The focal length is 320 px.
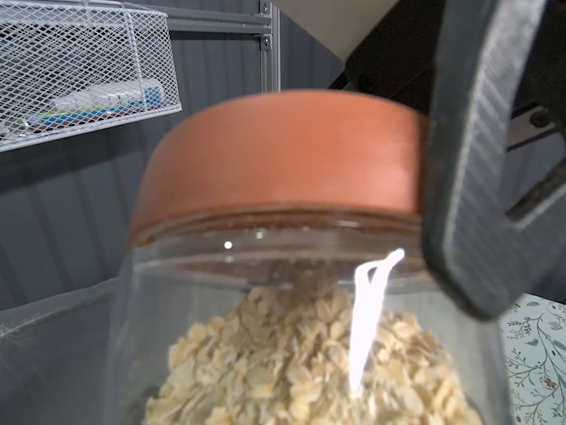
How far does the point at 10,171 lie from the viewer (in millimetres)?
409

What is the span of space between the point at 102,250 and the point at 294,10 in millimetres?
531

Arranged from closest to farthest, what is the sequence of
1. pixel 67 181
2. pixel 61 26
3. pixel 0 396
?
1. pixel 0 396
2. pixel 61 26
3. pixel 67 181

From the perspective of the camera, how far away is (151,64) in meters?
0.414

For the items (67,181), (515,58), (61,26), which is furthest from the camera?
(67,181)

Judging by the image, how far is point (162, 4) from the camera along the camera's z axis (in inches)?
20.49

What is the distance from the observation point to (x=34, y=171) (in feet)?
1.412

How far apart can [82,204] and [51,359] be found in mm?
328

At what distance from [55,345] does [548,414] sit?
602 millimetres

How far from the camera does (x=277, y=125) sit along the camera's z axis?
0.059 meters

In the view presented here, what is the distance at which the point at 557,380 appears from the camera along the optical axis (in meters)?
0.480

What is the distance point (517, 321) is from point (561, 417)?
17.9cm

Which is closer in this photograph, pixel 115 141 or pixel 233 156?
pixel 233 156

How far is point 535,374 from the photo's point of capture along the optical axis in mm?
488

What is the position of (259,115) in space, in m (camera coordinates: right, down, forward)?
(-0.004, -0.017, 0.061)

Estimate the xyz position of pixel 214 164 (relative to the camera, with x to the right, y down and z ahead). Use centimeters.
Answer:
(-1.3, -0.8, 6.2)

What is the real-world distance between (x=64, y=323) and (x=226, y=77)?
571mm

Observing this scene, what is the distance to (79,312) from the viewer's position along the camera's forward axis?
0.220 metres

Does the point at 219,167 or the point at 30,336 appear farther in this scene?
the point at 30,336

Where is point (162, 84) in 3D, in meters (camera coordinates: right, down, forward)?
(-0.154, -0.155, 0.430)

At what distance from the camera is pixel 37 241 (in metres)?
0.450

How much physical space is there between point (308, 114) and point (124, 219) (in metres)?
0.566

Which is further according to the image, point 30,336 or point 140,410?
point 30,336
